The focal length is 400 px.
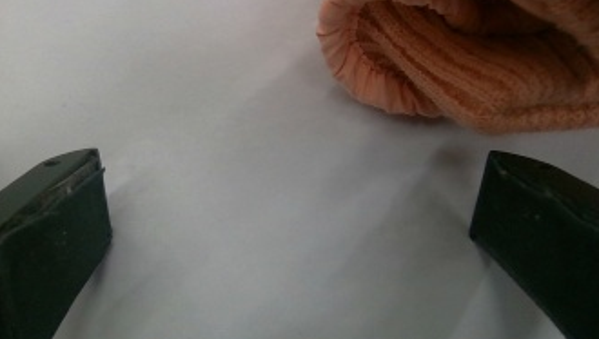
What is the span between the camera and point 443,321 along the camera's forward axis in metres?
0.096

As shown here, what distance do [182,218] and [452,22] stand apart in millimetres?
74

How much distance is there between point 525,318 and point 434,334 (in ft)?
0.063

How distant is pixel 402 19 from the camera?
0.089 metres

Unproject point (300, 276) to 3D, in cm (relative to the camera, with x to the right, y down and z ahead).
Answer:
(0.0, 2.6, 9.6)

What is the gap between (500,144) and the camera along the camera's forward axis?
10.6cm

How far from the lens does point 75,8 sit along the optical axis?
0.112 m

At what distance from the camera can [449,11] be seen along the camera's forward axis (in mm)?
83

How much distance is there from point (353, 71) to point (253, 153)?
0.108 feet

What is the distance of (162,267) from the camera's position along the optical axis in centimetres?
9.0

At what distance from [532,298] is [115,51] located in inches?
4.51

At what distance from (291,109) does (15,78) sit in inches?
2.93

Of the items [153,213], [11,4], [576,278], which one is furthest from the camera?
[11,4]

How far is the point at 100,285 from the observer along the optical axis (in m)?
0.082

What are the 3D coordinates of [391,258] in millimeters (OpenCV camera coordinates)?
(23, 22, 101)

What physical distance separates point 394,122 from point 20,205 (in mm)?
94

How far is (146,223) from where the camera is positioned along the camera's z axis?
0.088 meters

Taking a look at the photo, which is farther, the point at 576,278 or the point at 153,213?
the point at 153,213

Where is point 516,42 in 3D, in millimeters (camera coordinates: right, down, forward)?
(45, -27, 87)

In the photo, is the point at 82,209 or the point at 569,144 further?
the point at 569,144

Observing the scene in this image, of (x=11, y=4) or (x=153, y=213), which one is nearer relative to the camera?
(x=153, y=213)

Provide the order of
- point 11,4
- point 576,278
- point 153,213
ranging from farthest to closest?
point 11,4
point 153,213
point 576,278

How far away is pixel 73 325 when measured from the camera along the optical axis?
7.8cm
